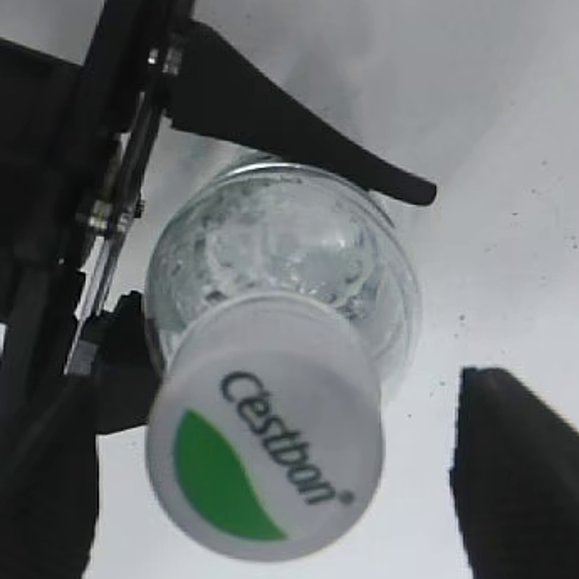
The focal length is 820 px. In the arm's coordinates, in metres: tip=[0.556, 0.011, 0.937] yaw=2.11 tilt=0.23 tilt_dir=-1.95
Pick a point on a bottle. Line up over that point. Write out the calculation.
Bottle: pixel (284, 294)
Spot straight below the gripper: (277, 435)
Gap right in the image ≈ 0.000 m
Gap up in the image ≈ 0.019 m
Image right, in the arm's axes = (cos(yaw), sin(yaw)) = (cos(2.11), sin(2.11)) = (-0.513, 0.858)
Image up, in the arm's axes = (-sin(yaw), cos(yaw)) = (-0.858, -0.513)
Move = gap right * image right + gap up * image up = 0.000 * (-0.513, 0.858) + 0.019 * (-0.858, -0.513) = (-0.016, -0.010) m
New position = tip + move = (0.556, 0.011) + (-0.016, -0.010) = (0.540, 0.001) m
Length of the move = sqrt((-0.016)^2 + (-0.010)^2) = 0.019 m
Already lined up (within 0.02 m)? 0.019 < 0.02, so yes
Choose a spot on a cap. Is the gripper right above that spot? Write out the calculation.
Cap: pixel (266, 423)
Spot straight below the gripper: (277, 435)
Gap right in the image ≈ 0.000 m
Gap up in the image ≈ 0.006 m
Image right, in the arm's axes = (cos(yaw), sin(yaw)) = (cos(2.11), sin(2.11)) = (-0.513, 0.858)
Image up, in the arm's axes = (-sin(yaw), cos(yaw)) = (-0.858, -0.513)
Move = gap right * image right + gap up * image up = 0.000 * (-0.513, 0.858) + 0.006 * (-0.858, -0.513) = (-0.005, -0.003) m
New position = tip + move = (0.556, 0.011) + (-0.005, -0.003) = (0.551, 0.008) m
Length of the move = sqrt((-0.005)^2 + (-0.003)^2) = 0.006 m
Lined up (within 0.02 m)? 0.006 < 0.02, so yes
